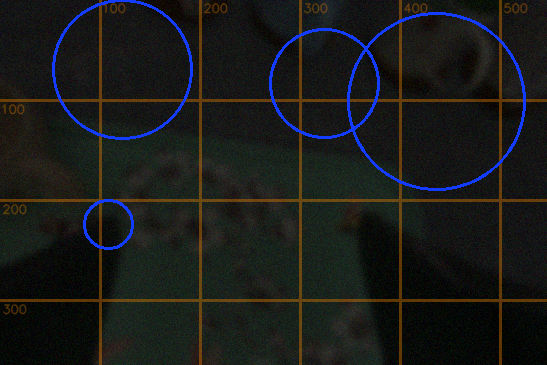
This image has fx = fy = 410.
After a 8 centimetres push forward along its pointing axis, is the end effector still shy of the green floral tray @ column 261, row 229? yes
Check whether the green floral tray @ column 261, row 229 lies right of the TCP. yes
